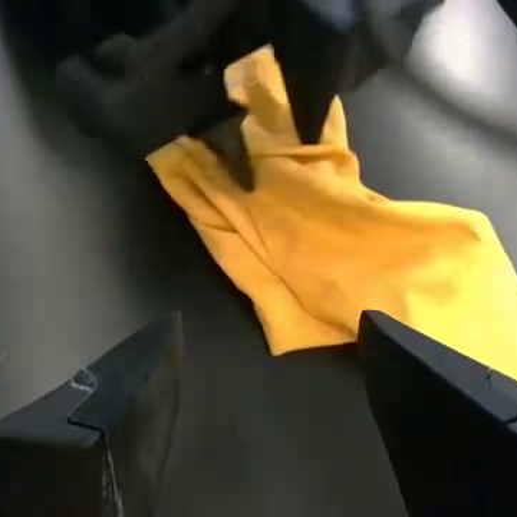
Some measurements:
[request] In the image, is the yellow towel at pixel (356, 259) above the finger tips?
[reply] Yes.
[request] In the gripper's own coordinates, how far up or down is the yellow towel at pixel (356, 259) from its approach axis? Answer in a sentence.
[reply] The up/down offset of the yellow towel at pixel (356, 259) from the tool axis, in the tool frame, is 4.0 centimeters down.
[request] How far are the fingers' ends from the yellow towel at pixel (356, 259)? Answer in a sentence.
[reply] The distance separating the yellow towel at pixel (356, 259) from the fingertips is 17.4 centimeters.
